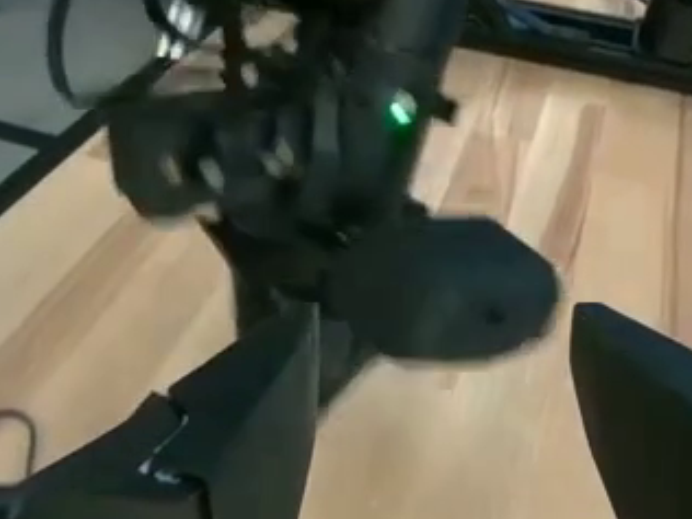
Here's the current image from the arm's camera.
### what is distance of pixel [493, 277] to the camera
The depth is 7.8 inches.

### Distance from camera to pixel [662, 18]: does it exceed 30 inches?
no

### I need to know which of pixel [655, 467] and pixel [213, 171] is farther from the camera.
I'd go with pixel [213, 171].

